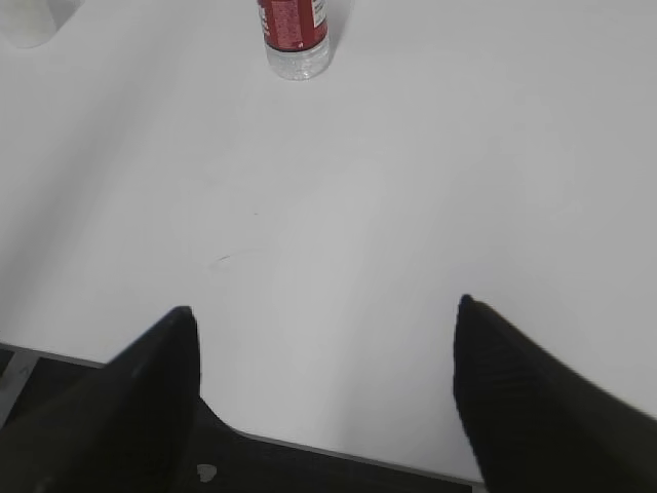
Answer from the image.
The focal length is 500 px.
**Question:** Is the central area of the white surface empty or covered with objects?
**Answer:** The central area of the white surface is empty.

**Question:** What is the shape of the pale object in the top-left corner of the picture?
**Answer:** The visible part of the pale object appears roughly cylindrical.

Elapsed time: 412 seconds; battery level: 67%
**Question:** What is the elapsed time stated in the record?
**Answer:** 412 seconds

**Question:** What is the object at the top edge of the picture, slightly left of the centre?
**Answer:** It appears to be a clear bottle or jar with a red label.

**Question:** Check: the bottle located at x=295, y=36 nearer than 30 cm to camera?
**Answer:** No.

